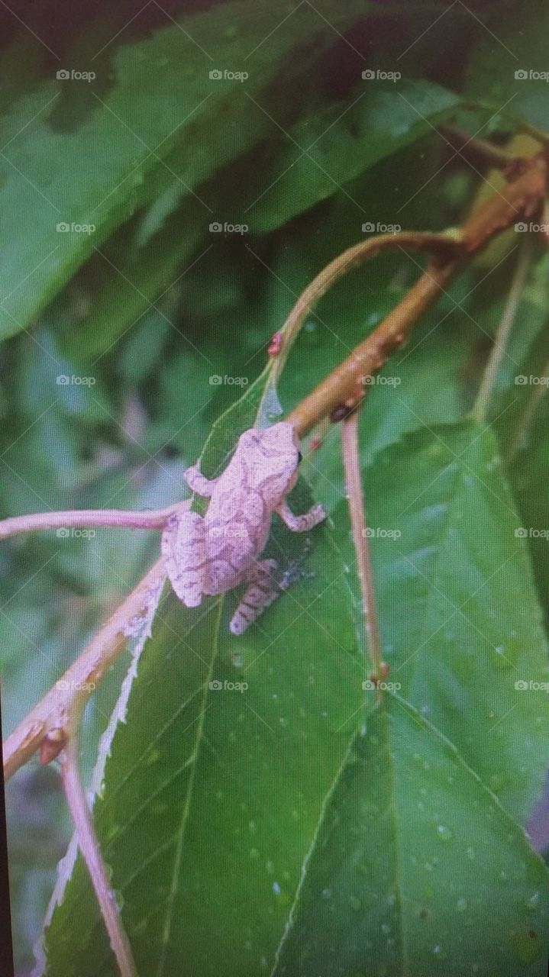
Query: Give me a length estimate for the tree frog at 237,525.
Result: Approximately 2.5 centimeters.
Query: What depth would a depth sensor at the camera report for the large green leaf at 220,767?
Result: The depth is 10.4 centimeters.
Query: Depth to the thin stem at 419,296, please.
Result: I'd estimate 10.1 centimeters.
